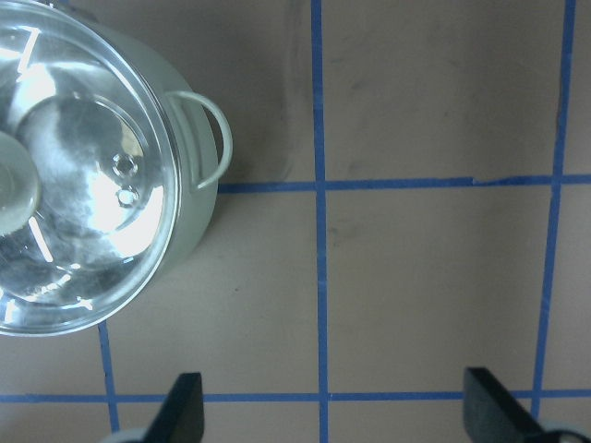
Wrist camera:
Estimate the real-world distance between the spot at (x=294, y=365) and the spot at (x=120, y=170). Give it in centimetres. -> 27.9cm
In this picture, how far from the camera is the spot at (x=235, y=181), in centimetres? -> 43.8cm
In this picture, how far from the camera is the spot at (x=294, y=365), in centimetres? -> 47.7cm
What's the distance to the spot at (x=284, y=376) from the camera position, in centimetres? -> 48.0cm
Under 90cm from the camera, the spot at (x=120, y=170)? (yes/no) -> Yes
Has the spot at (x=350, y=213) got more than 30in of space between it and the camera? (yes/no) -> No
